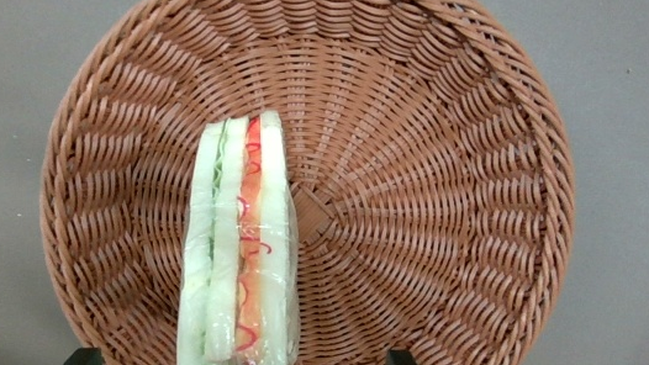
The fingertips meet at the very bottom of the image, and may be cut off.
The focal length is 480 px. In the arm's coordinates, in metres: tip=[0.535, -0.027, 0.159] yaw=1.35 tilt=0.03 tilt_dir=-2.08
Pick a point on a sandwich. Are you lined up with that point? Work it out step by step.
Sandwich: at (237, 271)
Going straight down, the gripper lands at: (258, 305)
Offset right in the picture ~ -0.010 m
Offset up in the picture ~ 0.012 m
Picture right, in the arm's axes = (cos(yaw), sin(yaw)) = (cos(1.35), sin(1.35)) = (0.219, 0.976)
Picture up, in the arm's axes = (-sin(yaw), cos(yaw)) = (-0.976, 0.219)
Move = offset right * picture right + offset up * picture up = -0.010 * (0.219, 0.976) + 0.012 * (-0.976, 0.219) = (-0.014, -0.007) m
Goal = tip + move = (0.535, -0.027) + (-0.014, -0.007) = (0.521, -0.034) m
Length of the move = sqrt((-0.014)**2 + (-0.007)**2) = 0.016 m
Lined up (within 0.02 m)? 0.016 < 0.02, so yes
